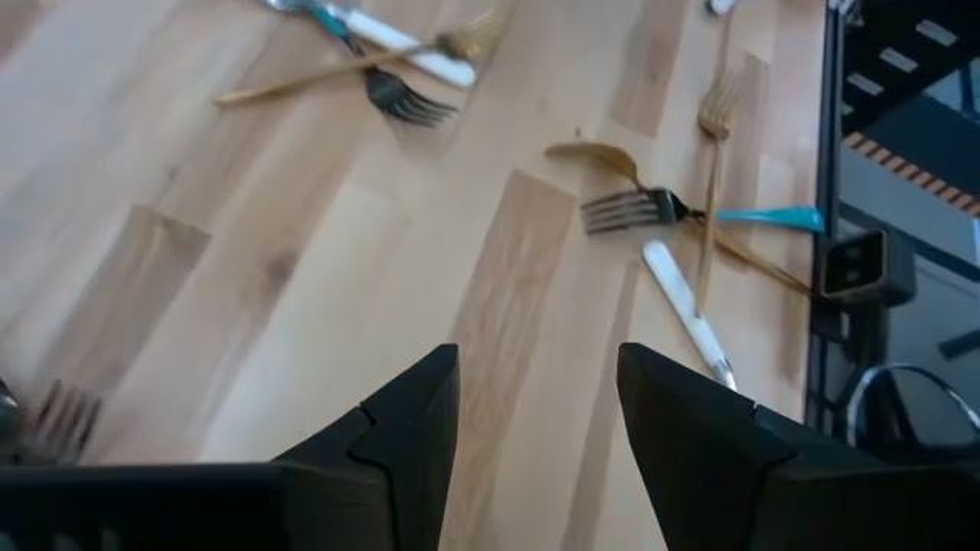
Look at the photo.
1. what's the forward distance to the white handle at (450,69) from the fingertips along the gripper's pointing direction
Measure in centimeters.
25.1
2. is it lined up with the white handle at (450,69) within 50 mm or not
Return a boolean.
false
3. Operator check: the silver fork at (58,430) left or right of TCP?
left
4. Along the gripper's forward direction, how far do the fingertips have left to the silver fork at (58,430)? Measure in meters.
0.077
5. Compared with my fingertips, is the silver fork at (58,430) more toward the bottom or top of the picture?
bottom
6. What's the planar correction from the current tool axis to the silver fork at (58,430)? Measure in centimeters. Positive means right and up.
-19.5, -7.5
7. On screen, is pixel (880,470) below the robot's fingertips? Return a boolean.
true
